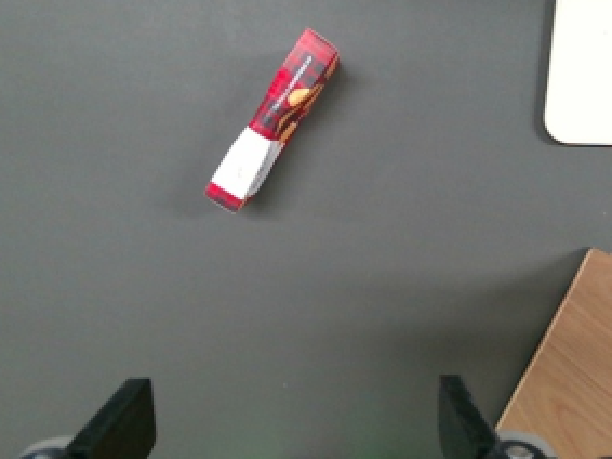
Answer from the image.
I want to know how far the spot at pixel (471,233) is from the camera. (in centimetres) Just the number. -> 62
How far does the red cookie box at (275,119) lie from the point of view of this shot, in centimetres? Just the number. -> 50
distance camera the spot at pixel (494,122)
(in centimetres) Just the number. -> 60
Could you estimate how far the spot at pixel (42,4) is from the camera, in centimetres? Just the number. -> 59
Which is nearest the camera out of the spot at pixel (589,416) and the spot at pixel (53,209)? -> spot at pixel (589,416)
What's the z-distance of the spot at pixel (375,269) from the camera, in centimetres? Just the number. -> 64
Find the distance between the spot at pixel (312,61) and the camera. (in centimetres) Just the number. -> 49
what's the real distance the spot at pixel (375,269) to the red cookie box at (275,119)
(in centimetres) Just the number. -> 24
